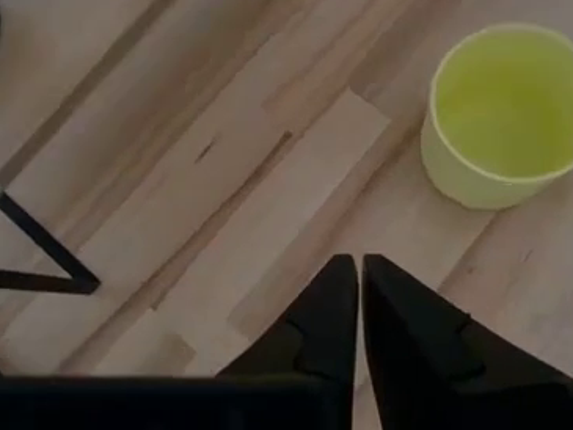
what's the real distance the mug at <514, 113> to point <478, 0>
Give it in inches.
~3.6 inches

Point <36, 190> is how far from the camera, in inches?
~15.0 inches

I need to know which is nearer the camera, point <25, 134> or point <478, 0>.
point <25, 134>

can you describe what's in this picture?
a dark gripper is over a light wooden surface with a yellow-green cup at the upper right and a thin black angled piece at the left.

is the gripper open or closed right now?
it looks closed or very nearly closed, with the fingertips almost touching.

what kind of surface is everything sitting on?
a light wooden surface

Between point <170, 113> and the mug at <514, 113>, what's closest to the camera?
the mug at <514, 113>

